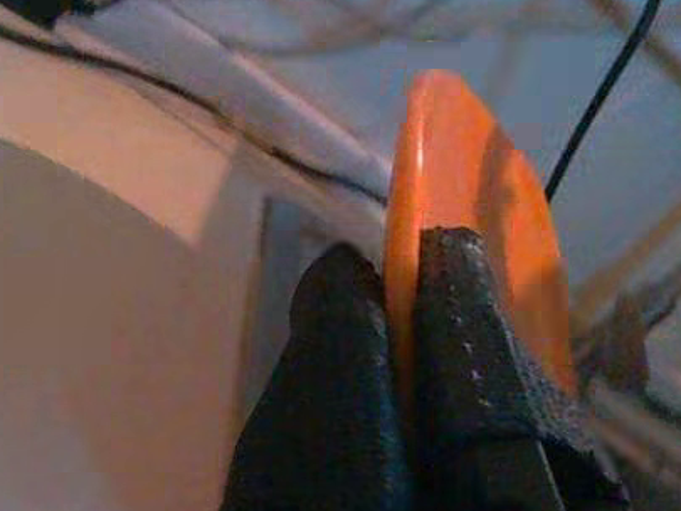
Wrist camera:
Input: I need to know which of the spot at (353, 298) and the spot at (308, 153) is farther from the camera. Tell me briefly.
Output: I'd go with the spot at (308, 153).
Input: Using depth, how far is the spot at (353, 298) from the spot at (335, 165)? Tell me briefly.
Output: ~371 millimetres
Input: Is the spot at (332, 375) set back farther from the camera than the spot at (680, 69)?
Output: no
